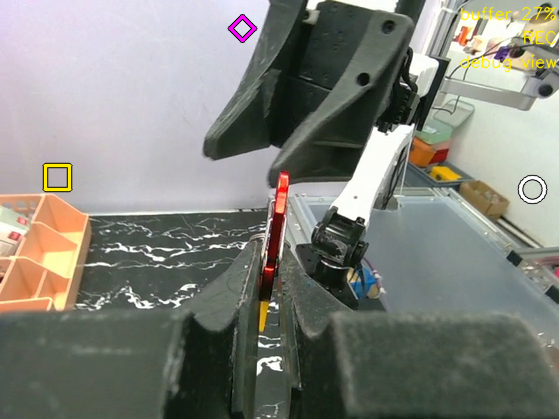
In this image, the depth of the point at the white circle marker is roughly 222 centimeters.
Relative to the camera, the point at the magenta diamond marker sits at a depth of 60 centimeters.
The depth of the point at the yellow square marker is 68 centimeters.
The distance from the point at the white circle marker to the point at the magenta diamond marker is 239 centimeters.
